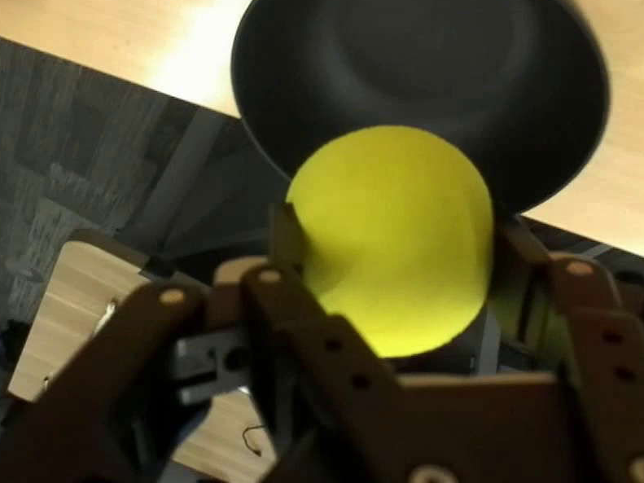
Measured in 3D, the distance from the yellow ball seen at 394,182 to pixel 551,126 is 193 millimetres.
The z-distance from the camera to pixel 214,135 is 1262 millimetres.
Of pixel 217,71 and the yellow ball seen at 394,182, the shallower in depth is the yellow ball seen at 394,182.
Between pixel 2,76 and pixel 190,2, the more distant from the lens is pixel 2,76.
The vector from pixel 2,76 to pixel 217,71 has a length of 1645 millimetres.
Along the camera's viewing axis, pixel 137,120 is 1706 millimetres out.
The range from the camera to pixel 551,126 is 311 millimetres.
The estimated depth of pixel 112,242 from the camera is 963 millimetres.
